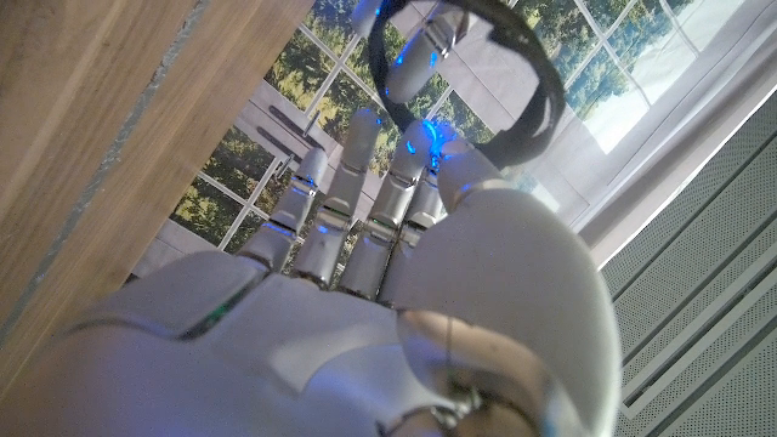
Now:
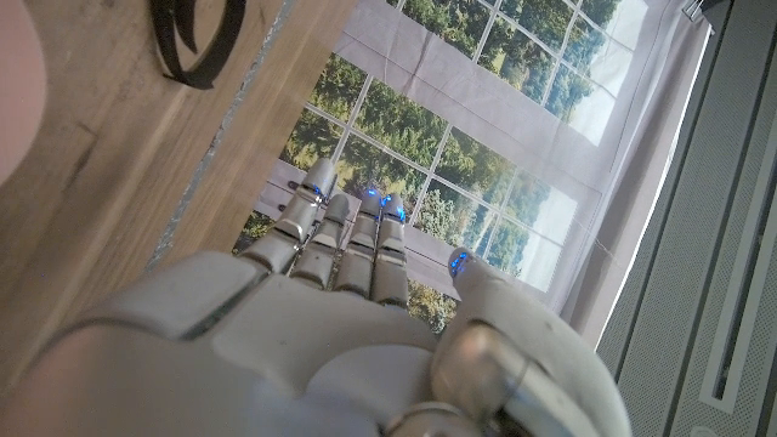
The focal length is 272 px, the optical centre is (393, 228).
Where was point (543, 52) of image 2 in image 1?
[586, 28]
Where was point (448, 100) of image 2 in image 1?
[455, 59]
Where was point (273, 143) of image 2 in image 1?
[251, 67]
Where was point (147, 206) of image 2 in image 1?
[80, 133]
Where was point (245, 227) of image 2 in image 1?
[224, 139]
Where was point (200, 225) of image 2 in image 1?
[157, 141]
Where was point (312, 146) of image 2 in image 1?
[299, 74]
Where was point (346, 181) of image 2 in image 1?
[328, 120]
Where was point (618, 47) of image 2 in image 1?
[682, 43]
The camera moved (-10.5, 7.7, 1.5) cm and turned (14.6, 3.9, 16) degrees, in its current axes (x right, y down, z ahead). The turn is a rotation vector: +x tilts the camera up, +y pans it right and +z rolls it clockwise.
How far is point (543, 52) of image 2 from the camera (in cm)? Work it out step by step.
Match in image 1: (586, 28)
Lens distortion: small, but non-square pixels can throw off triangulation
Estimated depth ~ 65.0 cm
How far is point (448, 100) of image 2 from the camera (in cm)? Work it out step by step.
Match in image 1: (455, 59)
Lens distortion: small, but non-square pixels can throw off triangulation
Estimated depth ~ 59.7 cm
